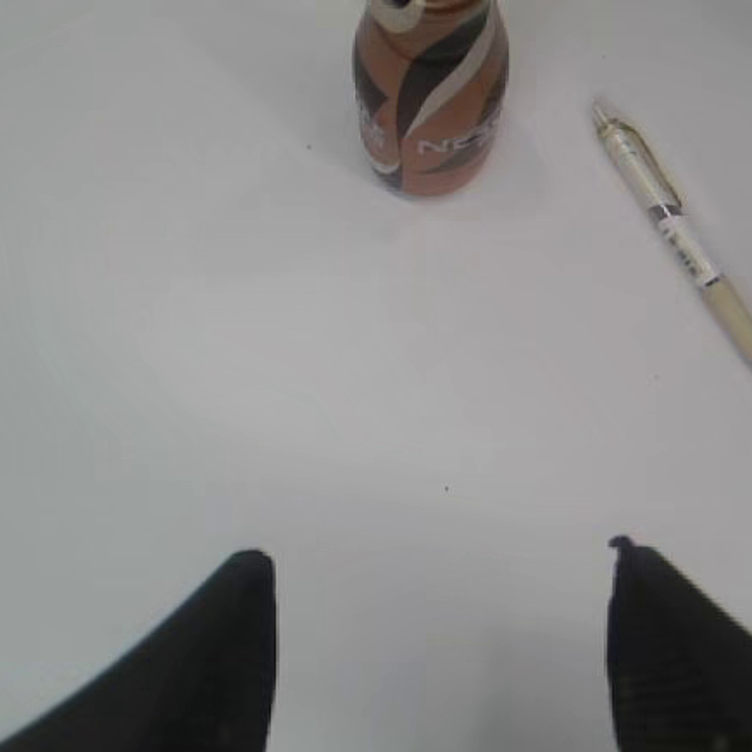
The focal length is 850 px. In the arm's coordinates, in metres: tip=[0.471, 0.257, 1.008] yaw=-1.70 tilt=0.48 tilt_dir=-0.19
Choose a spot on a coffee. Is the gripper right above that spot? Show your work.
Coffee: pixel (430, 92)
Spot straight below the gripper: (415, 525)
Error right in the image ≈ 0.002 m
Error up in the image ≈ 0.147 m
Image right, in the arm's axes = (cos(yaw), sin(yaw)) = (cos(-1.70), sin(-1.70)) = (-0.129, -0.992)
Image up, in the arm's axes = (-sin(yaw), cos(yaw)) = (0.992, -0.129)
Move = error right · image right + error up · image up = 0.002 · (-0.129, -0.992) + 0.147 · (0.992, -0.129) = (0.146, -0.021) m
New position = tip + move = (0.471, 0.257) + (0.146, -0.021) = (0.617, 0.236) m
Distance to move = √(0.146² + (-0.021)²) = 0.148 m
Lined up (within 0.02 m)? 0.148 ≥ 0.02, so no
